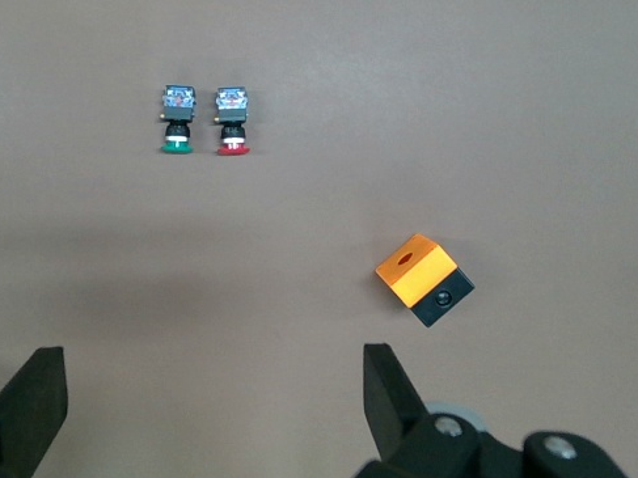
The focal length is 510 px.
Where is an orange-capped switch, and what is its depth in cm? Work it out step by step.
Location: (426, 279)
Endpoints: (400, 249), (450, 307)
Size in pixels = √((450 - 400)² + (307 - 249)²) = 77 px
Physical size ≈ 8.6 cm
Depth = focal length × physical size / size in pixels = 510 × 8.6 / 77 = 57.0 cm
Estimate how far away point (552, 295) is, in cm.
63.6
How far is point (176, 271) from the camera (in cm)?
63.6
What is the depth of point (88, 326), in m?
0.641
